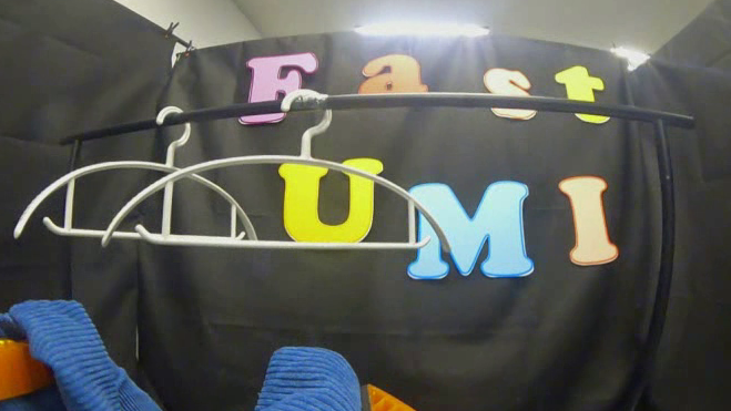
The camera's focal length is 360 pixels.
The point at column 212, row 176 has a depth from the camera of 108.2 centimeters.
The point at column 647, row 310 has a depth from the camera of 71.6 centimeters.
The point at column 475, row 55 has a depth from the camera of 113.1 centimeters.
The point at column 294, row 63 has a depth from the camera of 118.9 centimeters.
